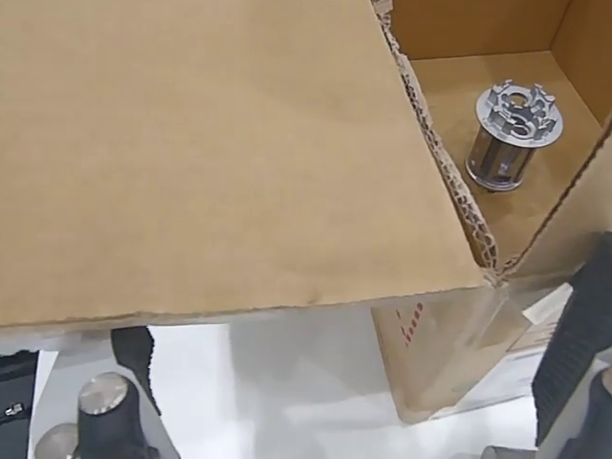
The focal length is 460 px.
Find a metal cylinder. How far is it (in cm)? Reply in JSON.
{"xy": [521, 120], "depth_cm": 29.5}
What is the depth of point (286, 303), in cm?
10.0
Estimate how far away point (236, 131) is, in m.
0.123
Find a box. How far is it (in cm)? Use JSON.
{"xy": [189, 123], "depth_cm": 12.2}
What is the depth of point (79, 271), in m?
0.095
